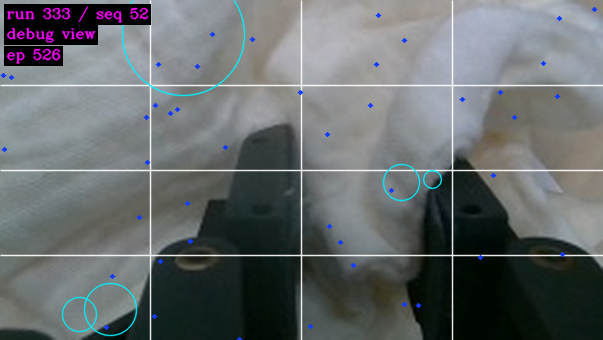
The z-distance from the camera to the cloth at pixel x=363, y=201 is 9.4 cm.
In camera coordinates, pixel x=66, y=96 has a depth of 8.8 cm.
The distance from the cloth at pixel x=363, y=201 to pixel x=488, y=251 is 2.4 cm.
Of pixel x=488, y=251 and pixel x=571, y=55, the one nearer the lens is pixel x=488, y=251.
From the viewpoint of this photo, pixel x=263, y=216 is 7.6 cm away.
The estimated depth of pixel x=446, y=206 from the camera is 8.0 cm.
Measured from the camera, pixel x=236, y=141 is 10.1 cm away.
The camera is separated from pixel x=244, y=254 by 7.6 cm.
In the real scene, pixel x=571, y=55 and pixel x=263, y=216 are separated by 6.8 cm, point to point.
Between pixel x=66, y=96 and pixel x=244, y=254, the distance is 4.1 cm.
